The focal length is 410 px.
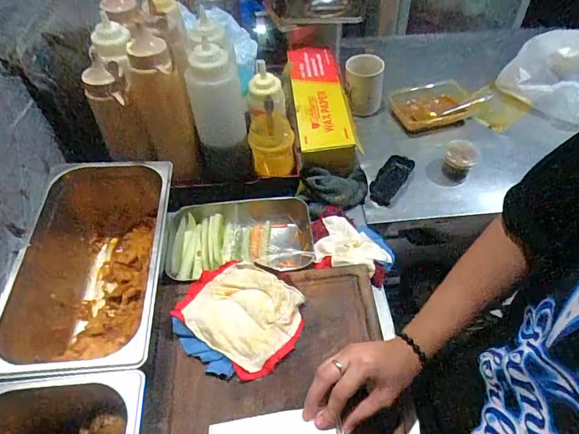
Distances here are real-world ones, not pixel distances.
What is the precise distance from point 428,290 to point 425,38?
0.792 metres

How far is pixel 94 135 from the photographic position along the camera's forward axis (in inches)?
26.59

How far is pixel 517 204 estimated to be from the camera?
0.415 metres

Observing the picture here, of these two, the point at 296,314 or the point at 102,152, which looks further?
the point at 102,152

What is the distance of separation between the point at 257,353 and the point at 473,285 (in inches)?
11.05

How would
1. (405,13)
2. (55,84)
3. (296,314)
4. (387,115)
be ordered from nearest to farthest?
(296,314) < (55,84) < (387,115) < (405,13)

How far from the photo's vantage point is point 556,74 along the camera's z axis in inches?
34.61

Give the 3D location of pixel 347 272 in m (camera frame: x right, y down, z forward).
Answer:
(0.088, 0.084, 0.613)

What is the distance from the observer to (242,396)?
0.508m

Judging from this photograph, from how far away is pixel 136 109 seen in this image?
65.1 centimetres

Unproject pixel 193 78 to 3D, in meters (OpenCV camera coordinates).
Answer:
(-0.134, -0.194, 0.601)

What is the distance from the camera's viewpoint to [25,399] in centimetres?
46.1

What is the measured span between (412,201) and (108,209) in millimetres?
516

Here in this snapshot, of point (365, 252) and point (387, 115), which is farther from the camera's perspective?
point (387, 115)

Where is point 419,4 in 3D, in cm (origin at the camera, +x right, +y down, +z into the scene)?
(58.8, -95.0, 186.7)

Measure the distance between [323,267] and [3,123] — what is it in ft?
1.499

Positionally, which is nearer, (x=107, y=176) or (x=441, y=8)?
(x=107, y=176)

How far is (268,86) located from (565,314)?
0.562 metres

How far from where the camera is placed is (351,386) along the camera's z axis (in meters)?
0.427

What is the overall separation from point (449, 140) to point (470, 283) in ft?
1.590

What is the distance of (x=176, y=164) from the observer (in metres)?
0.716

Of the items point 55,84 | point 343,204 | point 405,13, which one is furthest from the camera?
point 405,13

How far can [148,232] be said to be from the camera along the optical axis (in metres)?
0.707
